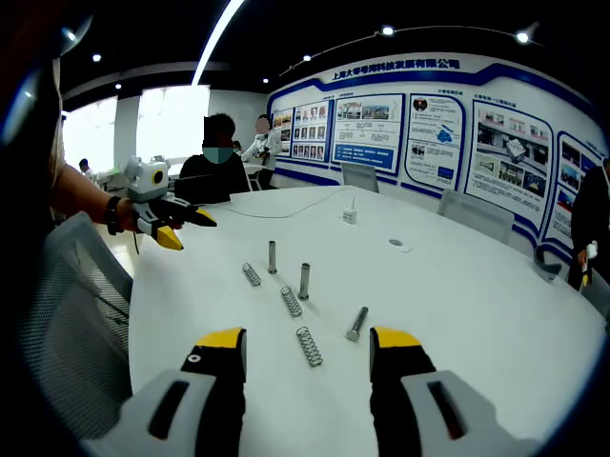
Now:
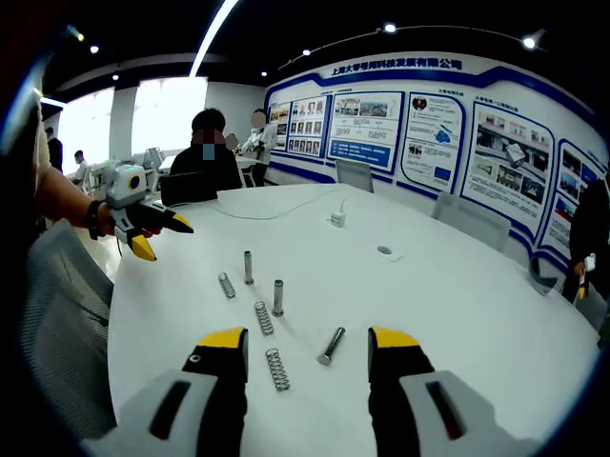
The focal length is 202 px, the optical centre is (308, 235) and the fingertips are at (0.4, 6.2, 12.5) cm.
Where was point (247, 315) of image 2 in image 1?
[273, 301]
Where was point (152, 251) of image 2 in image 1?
[178, 241]
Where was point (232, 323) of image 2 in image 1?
[257, 309]
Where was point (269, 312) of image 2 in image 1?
[295, 296]
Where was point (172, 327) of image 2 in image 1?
[195, 317]
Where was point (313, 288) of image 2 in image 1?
[333, 276]
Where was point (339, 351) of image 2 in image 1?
[364, 329]
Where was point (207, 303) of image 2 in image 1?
[231, 292]
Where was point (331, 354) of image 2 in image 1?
[358, 330]
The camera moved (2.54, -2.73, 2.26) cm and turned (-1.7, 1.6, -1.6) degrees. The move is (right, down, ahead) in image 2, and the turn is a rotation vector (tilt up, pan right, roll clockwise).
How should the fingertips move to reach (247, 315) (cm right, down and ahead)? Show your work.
In image 1: (273, 301)
Lens distortion: too large to triangulate
Depth ≈ 25.7 cm
Right of the camera ≈ -8.6 cm
Down from the camera ≈ 11.2 cm
From the fingertips = (right, down, depth) − fingertips = (-8.6, 11.2, 25.7) − (0.4, 6.2, 12.5) = (-9.0, 5.0, 13.2) cm
Would the fingertips close on that exact spot? no
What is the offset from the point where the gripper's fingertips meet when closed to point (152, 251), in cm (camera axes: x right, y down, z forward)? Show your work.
In image 1: (178, 241)
Lens distortion: too large to triangulate
Depth ≈ 21.5 cm
Right of the camera ≈ -21.5 cm
Down from the camera ≈ 2.2 cm
From the fingertips = (right, down, depth) − fingertips = (-21.5, 2.2, 21.5) − (0.4, 6.2, 12.5) = (-21.9, -4.0, 9.0) cm
Would the fingertips close on that exact spot? no
